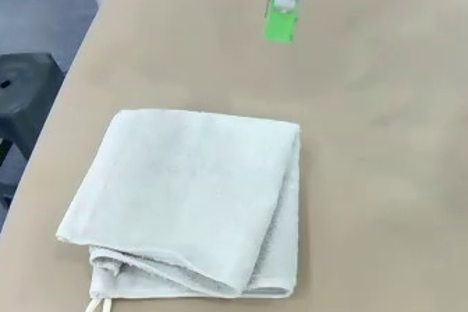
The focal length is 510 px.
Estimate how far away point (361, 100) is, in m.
0.51
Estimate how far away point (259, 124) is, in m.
0.46
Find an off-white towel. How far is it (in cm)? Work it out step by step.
Location: (185, 205)
Endpoints: (63, 220), (297, 220)
Size in the image = 297 - 63 = 234 px
Physical size: about 19.7 cm
Distance from the camera = focal length * physical size / size in the image = 510 * 19.7 / 234 = 42.9 cm
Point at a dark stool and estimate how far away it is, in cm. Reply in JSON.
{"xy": [6, 105], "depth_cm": 125.4}
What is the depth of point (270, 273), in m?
0.40
